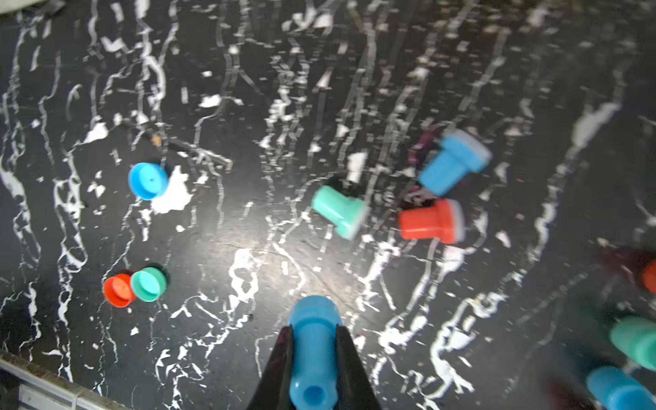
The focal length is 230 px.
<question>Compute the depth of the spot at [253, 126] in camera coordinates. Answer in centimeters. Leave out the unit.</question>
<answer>16.4</answer>
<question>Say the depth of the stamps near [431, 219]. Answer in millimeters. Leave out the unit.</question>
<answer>142</answer>
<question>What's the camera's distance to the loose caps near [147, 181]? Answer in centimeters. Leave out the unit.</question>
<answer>18.0</answer>
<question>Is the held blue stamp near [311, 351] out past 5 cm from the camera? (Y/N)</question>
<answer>Y</answer>
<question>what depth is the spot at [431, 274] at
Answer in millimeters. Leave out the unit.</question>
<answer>168</answer>
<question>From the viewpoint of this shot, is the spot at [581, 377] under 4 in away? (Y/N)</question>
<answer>N</answer>
